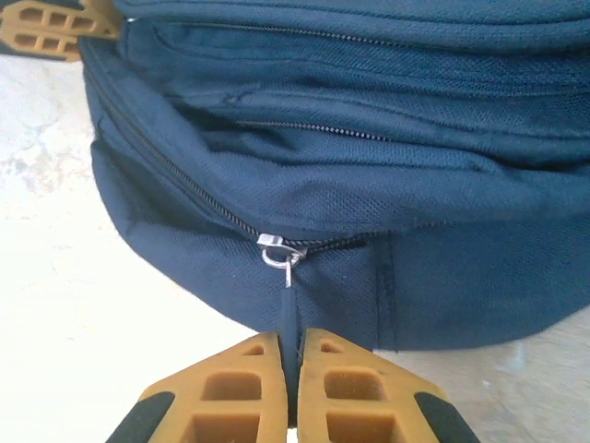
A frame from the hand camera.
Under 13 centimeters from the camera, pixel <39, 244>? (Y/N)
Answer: N
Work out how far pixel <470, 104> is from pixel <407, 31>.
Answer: about 0.025 meters
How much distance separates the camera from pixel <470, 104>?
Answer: about 0.096 meters
